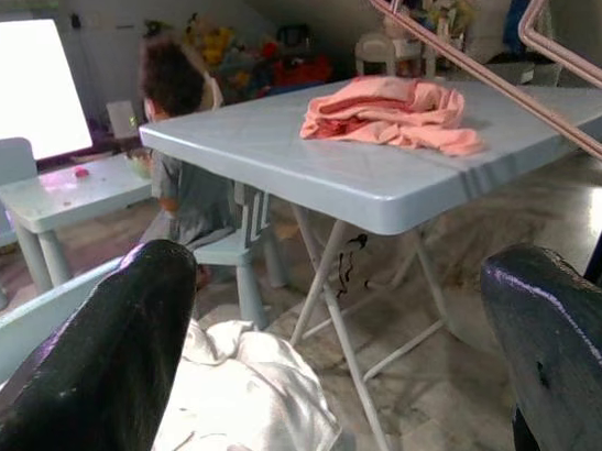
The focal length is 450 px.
Is the spot at pixel column 590, row 353 nearer than 100 mm to the camera or not? yes
Give an estimate of the distance between the spot at pixel column 55, row 296 and the spot at pixel column 502, row 167. In millimeters, please. 542
For the spot at pixel column 502, row 167 and the spot at pixel column 297, row 406, whose distance to the camera is larger? spot at pixel column 502, row 167
What depth does the camera see the spot at pixel column 55, row 296 at in millimeters? 515
Now find how far the spot at pixel column 449, row 196 is from the spot at pixel column 590, row 353. In millimeters, please. 440
What distance separates the spot at pixel column 424, row 394 from the spot at pixel column 297, row 406 in millimeters? 894
